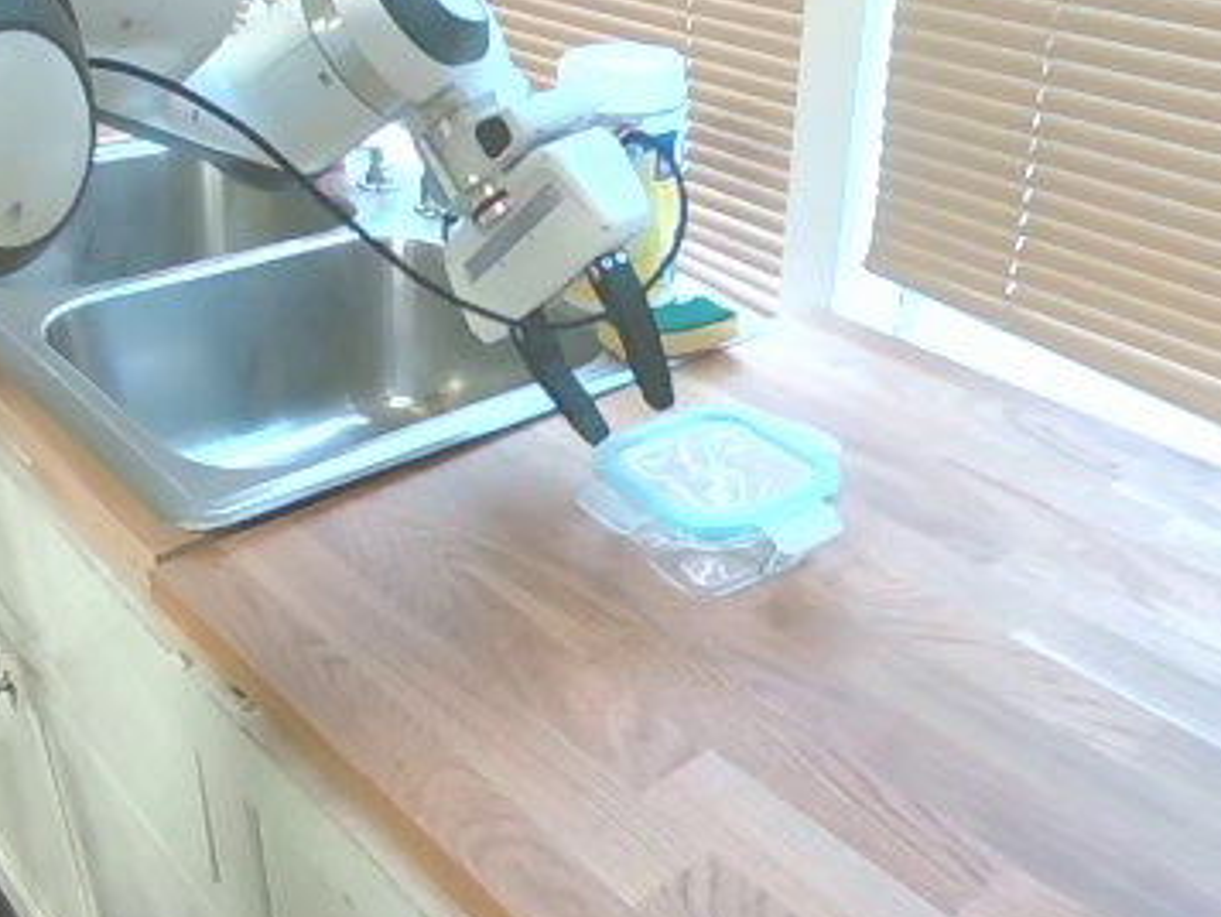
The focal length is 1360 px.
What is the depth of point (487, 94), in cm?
84.5
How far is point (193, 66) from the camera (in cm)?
75.5
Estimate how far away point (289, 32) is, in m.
0.77
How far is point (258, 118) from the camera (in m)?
0.79
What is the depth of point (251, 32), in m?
0.80
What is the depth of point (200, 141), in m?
0.76
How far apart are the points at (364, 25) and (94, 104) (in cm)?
16.2
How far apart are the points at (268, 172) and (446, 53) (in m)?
0.13
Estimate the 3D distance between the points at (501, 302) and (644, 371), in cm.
13.4
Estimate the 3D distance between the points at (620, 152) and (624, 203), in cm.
3.5
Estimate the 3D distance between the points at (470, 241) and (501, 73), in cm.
11.6
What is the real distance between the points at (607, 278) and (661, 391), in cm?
7.7
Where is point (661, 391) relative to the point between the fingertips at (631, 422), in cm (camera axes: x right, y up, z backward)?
1.7, 1.7, 4.3
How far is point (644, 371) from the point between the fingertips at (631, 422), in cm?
5.7
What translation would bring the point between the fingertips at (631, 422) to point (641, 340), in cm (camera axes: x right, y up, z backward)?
0.4, 4.9, 4.8
